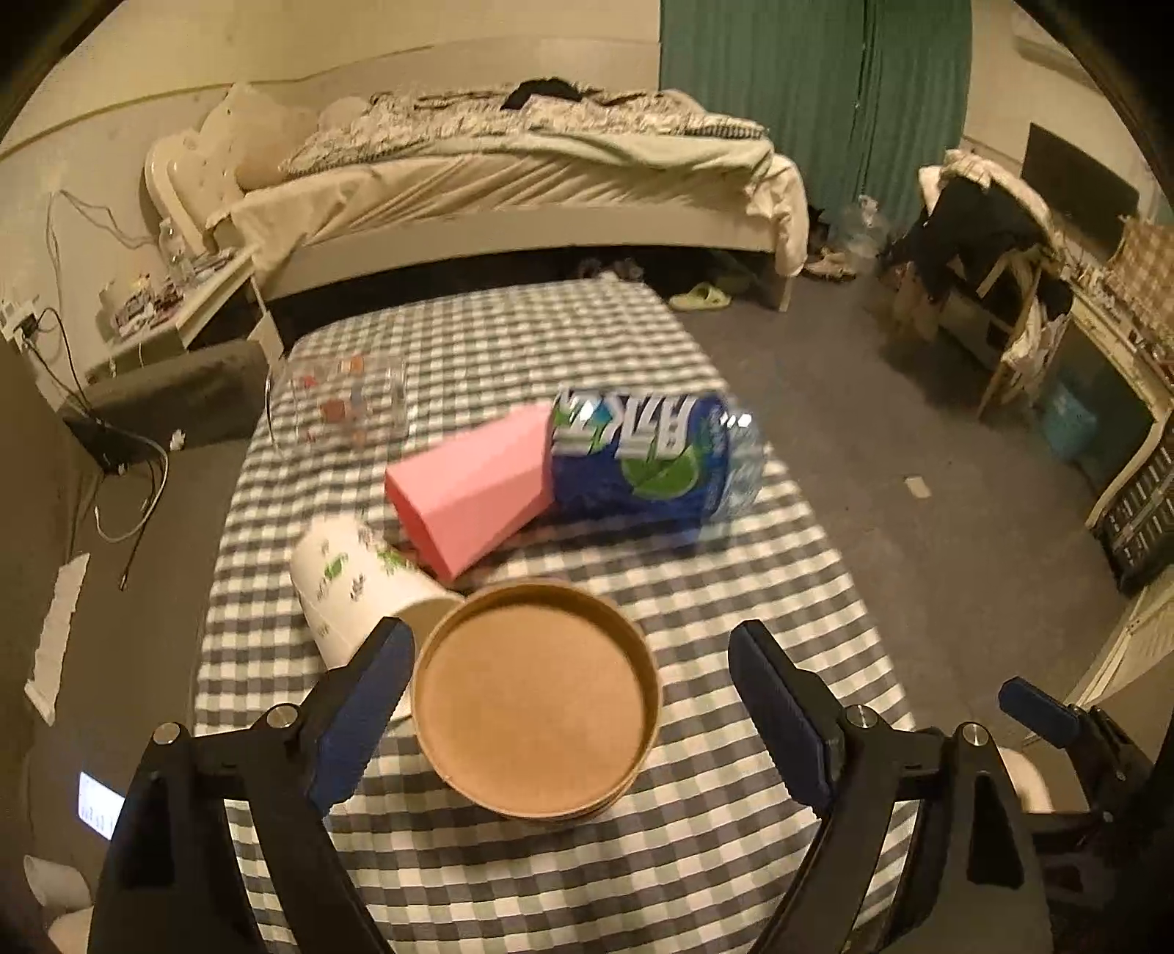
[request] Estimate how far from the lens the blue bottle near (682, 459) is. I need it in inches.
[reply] Estimated at 8.5 inches.
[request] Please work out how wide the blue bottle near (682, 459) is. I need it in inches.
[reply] Best guess: 2.7 inches.
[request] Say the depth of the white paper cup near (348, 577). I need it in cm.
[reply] Roughly 16.7 centimetres.
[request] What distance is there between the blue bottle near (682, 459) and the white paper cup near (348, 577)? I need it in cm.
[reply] 16.2 centimetres
